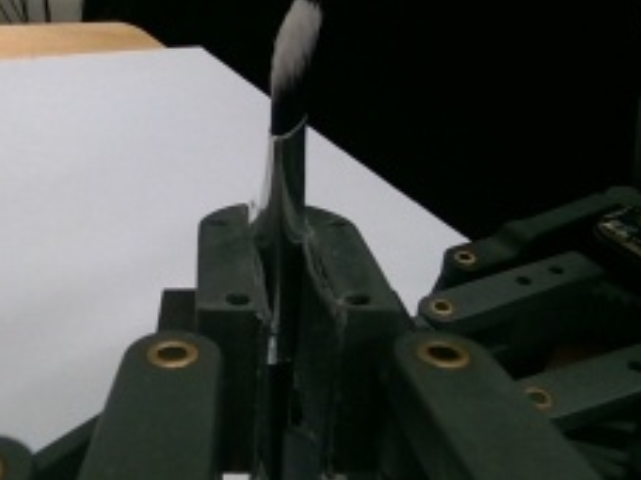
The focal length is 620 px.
Question: what depth is the brush at [289, 168] at
Measure in millimetres.
Answer: 89 millimetres

Question: Give me the depth of point [376, 348]. Measure in millimetres.
Answer: 82 millimetres

Question: How much is the distance from point [577, 309] to the brush at [289, 168], in millimetres?
Answer: 99 millimetres

Question: How far is point [543, 224] from me, looking through this camera, in millimetres?
Answer: 169 millimetres

Question: What's the camera's distance to point [15, 343], in millimetres?
Answer: 253 millimetres

